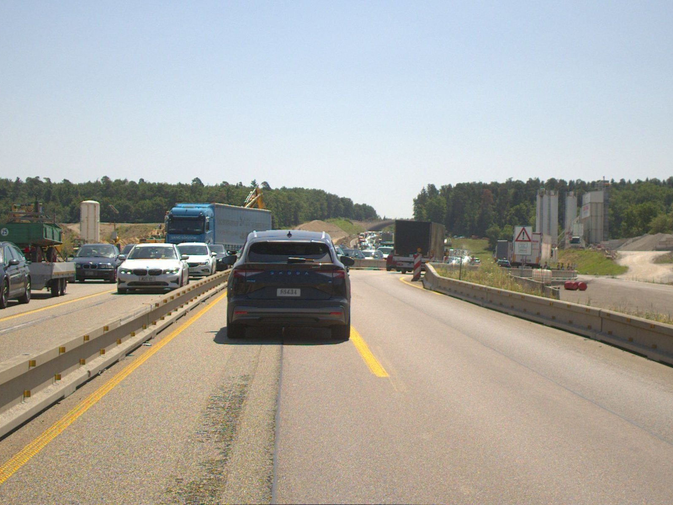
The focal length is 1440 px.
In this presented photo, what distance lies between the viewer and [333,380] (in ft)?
50.1

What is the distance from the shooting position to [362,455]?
10140 mm

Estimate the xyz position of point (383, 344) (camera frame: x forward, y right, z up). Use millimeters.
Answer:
(20742, 679, -1310)

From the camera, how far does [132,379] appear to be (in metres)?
15.2

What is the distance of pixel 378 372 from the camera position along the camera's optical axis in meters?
16.3

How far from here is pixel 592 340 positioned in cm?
2339

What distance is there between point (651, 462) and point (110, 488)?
391 centimetres

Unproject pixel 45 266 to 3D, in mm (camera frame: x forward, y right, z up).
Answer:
(36857, -7455, -357)

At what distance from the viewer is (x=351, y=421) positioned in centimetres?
1196

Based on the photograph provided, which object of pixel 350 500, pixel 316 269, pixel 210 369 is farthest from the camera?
pixel 316 269

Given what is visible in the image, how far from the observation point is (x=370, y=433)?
37.2 ft

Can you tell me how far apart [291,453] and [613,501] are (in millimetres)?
2511

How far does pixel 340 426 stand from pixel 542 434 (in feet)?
5.29

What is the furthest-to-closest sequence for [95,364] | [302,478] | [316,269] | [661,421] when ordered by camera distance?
[316,269] → [95,364] → [661,421] → [302,478]

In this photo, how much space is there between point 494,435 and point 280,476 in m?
2.89

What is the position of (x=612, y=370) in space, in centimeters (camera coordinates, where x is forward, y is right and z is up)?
(1796, 343, -145)

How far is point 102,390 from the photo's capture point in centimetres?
1423

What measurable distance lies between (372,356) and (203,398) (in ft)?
17.7

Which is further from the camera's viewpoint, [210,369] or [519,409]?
[210,369]

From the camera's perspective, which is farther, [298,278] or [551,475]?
[298,278]

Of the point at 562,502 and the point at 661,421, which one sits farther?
the point at 661,421

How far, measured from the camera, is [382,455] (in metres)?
10.2

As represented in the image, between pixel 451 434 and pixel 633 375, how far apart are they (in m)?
6.63
